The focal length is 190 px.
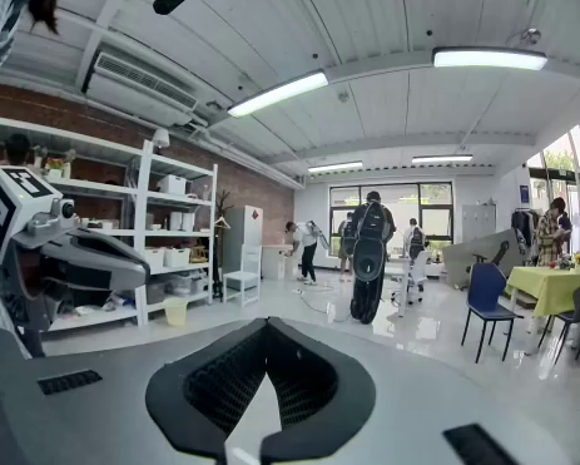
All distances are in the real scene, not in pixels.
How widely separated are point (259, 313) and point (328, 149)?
3.315 m

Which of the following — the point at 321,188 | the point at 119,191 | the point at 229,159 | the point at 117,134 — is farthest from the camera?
the point at 321,188

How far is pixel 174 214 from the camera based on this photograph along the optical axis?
221.5 centimetres

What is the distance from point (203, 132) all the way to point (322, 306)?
3231mm

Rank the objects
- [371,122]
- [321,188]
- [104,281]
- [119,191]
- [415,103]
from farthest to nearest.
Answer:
1. [321,188]
2. [371,122]
3. [415,103]
4. [119,191]
5. [104,281]

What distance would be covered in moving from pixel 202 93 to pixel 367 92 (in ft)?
7.268

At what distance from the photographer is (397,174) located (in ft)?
15.535

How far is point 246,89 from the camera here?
2.109 meters

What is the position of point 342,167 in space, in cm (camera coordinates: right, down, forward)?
(113.9, -138.0, 391.1)

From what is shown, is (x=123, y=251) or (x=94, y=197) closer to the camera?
(x=123, y=251)

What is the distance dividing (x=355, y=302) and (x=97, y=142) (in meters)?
3.411

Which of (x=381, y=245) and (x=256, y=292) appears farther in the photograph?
(x=256, y=292)

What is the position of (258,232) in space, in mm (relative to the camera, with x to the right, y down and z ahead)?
(-589, 1, 3549)

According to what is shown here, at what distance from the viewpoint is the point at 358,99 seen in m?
2.256

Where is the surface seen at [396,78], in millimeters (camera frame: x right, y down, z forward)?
(1316, -1801, 1754)

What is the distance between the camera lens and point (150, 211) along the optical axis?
88.41 inches

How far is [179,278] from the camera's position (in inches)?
82.06

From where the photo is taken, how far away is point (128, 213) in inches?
73.19

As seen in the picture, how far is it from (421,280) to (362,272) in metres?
1.430

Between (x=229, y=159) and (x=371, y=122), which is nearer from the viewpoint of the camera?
(x=371, y=122)

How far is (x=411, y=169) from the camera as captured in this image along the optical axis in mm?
4570

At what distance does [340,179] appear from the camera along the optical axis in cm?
544.7

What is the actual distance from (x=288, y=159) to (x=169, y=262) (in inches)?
129.21
